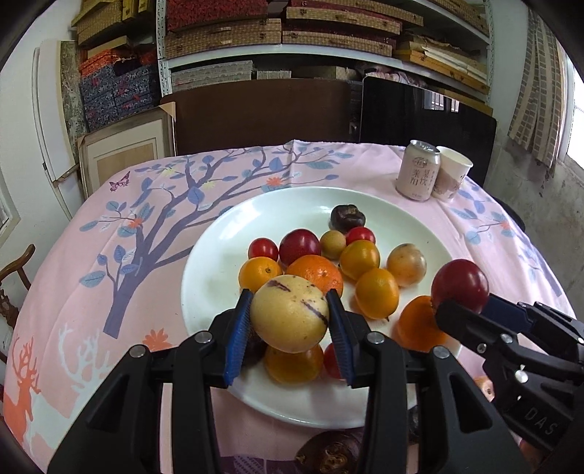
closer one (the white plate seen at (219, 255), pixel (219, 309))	Pixel (219, 309)
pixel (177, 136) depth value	0.874 m
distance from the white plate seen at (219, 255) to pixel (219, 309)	0.056 m
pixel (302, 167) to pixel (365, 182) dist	0.112 m
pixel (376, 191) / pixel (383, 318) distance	0.234 m
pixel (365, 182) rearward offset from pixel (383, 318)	0.195 m
